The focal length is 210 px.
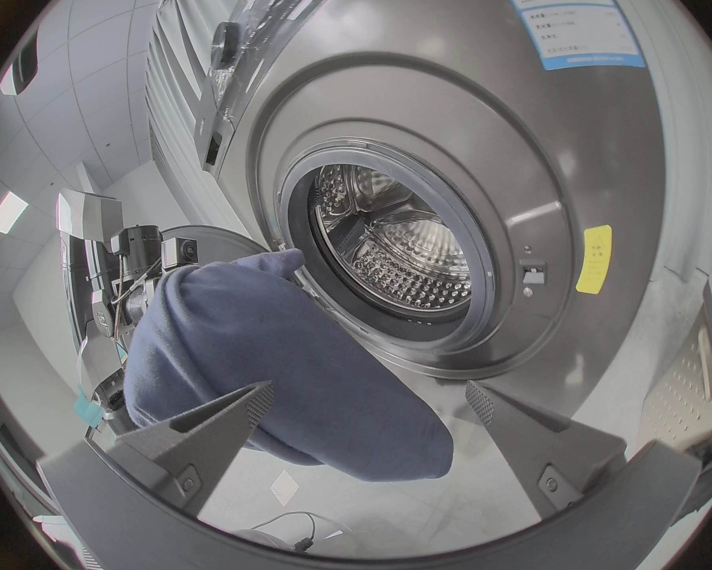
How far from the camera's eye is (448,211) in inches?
5.78

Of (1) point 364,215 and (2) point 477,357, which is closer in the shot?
(2) point 477,357

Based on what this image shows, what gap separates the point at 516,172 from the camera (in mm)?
99

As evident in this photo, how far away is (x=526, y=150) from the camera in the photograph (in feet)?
0.28

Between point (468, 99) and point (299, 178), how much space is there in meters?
0.19

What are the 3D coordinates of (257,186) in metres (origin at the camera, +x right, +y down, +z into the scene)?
(-0.161, -0.158, 0.298)

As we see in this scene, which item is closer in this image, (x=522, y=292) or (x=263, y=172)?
(x=522, y=292)

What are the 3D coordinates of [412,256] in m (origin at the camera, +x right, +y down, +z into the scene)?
(0.160, -0.080, 0.571)

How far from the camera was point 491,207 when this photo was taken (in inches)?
5.03

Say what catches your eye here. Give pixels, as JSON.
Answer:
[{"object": "lit panel", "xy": [6, 212]}]

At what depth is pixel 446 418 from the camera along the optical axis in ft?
1.50

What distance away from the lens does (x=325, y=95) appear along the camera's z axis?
13.5cm

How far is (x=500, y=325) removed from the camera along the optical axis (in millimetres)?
189

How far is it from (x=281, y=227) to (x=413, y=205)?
1.070 ft

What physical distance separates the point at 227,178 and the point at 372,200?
364mm

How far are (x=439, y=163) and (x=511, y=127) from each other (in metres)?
0.06

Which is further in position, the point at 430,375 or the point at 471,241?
the point at 430,375

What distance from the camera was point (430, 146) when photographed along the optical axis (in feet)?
0.41
